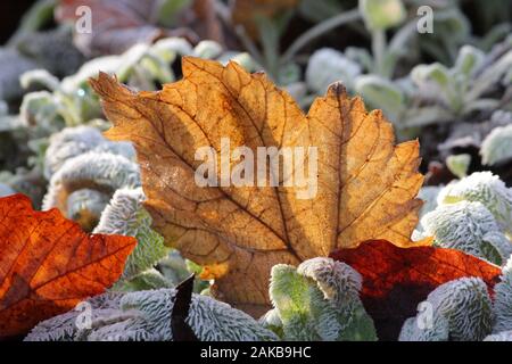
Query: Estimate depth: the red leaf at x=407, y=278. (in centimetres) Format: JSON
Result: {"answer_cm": 39.5}
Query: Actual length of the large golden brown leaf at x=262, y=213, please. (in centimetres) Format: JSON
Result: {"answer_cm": 9.1}
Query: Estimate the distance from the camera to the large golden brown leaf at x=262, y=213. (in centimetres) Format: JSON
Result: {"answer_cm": 41.6}
